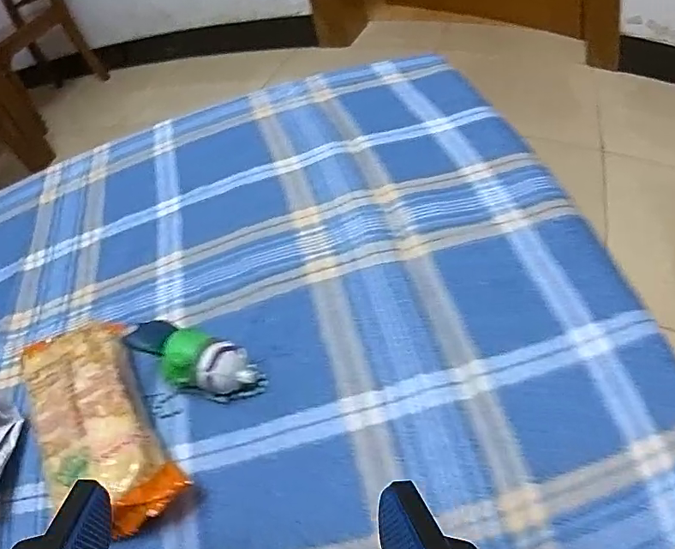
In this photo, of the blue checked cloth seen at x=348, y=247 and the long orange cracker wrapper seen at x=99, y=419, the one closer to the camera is the long orange cracker wrapper.
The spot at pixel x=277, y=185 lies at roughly 26 centimeters from the camera.
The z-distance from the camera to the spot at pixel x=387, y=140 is 27 centimeters.
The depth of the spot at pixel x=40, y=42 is 196 centimeters.
